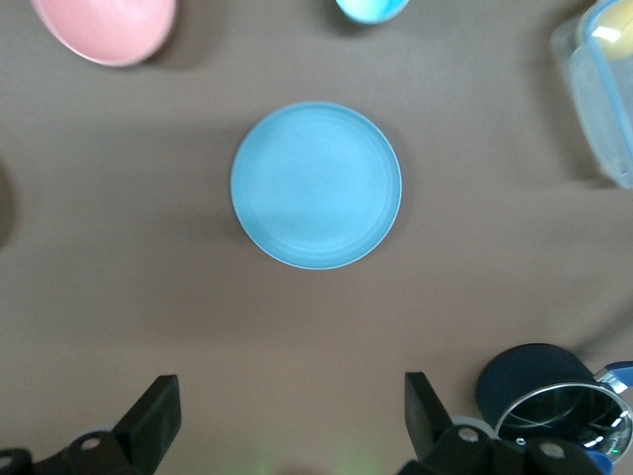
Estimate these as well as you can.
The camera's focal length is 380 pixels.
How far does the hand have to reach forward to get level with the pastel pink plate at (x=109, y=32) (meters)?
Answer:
0.271 m
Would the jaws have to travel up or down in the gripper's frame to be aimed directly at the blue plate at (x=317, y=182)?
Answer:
up
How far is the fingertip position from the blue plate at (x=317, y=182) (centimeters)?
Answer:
32.7 cm
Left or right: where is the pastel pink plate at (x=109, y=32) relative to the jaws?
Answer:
left
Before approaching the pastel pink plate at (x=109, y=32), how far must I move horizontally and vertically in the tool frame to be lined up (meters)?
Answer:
0.209 m to the left, 0.250 m up
